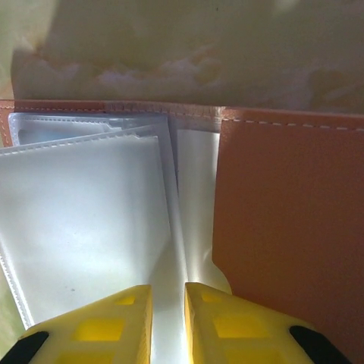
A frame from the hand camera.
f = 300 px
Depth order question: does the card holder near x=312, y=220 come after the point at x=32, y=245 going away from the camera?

No

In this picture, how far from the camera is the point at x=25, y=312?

Close to 106 millimetres.

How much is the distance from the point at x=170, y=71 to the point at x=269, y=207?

Somewhere around 46 millimetres.

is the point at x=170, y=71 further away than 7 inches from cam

No

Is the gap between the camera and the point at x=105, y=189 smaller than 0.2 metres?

Yes

